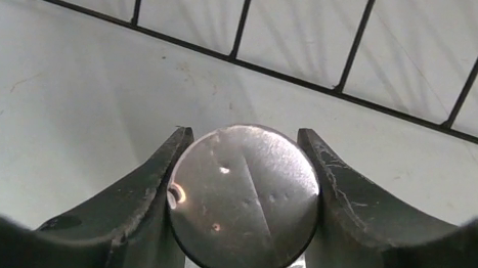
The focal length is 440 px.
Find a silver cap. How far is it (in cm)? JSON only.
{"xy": [242, 183], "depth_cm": 9.4}
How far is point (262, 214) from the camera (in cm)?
9.2
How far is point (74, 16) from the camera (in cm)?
37.6
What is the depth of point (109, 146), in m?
0.332
